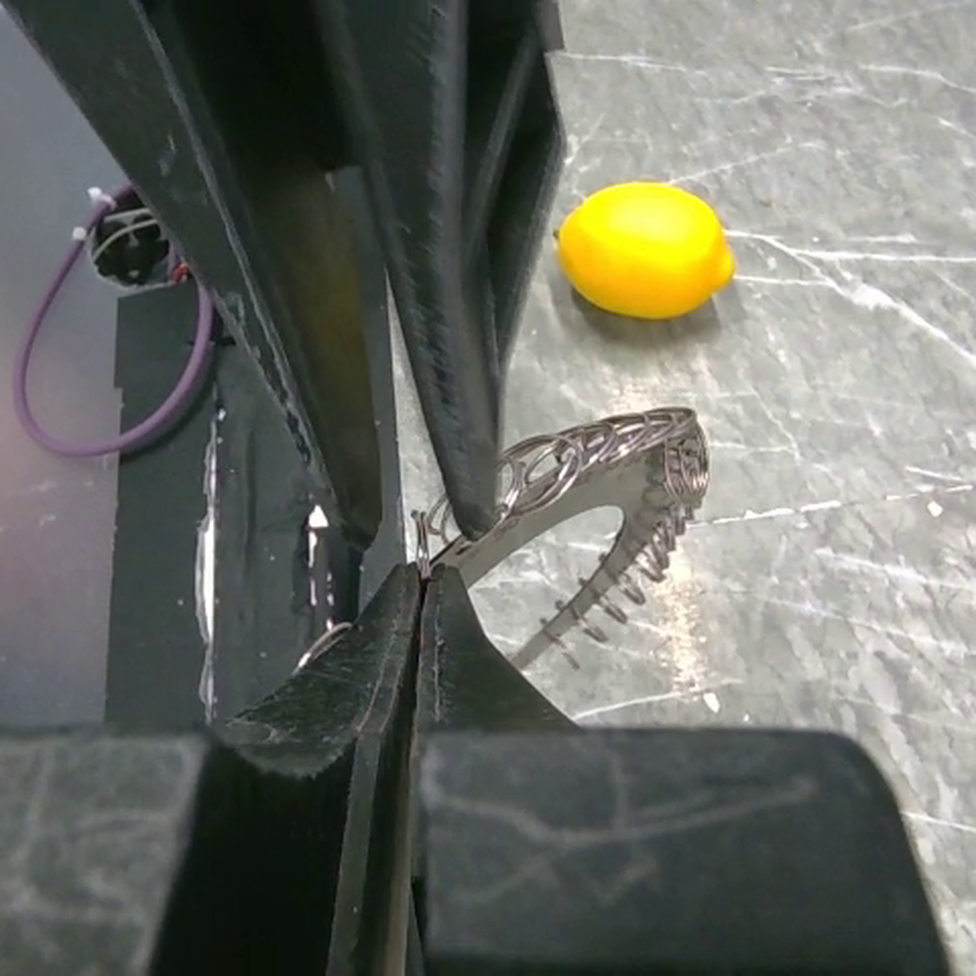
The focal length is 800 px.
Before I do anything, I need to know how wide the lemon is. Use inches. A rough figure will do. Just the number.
3
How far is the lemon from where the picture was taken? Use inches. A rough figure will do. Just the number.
15
